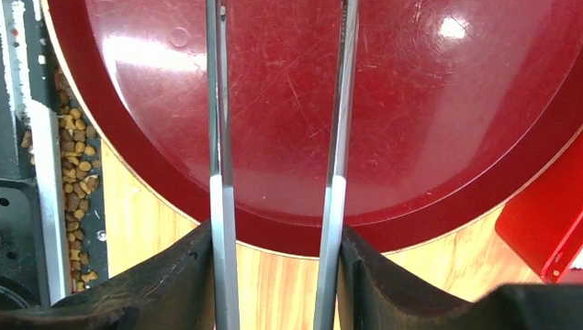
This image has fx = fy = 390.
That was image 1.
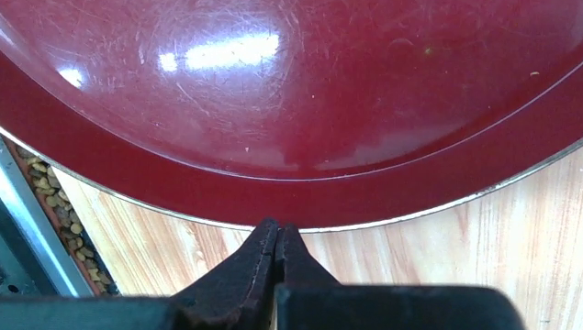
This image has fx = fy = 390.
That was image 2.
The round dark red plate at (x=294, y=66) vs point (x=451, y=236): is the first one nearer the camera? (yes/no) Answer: Yes
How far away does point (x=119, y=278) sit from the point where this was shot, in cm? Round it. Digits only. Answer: 22
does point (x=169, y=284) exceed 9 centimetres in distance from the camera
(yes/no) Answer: Yes
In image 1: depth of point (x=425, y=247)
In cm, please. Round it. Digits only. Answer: 29
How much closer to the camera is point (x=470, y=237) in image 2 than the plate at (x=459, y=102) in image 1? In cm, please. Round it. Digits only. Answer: 6
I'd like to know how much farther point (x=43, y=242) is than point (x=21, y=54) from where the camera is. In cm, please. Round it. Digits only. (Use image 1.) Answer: 5
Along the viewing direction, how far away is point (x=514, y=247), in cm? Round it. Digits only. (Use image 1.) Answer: 27
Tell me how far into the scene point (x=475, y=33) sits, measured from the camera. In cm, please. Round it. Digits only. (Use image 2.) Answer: 14
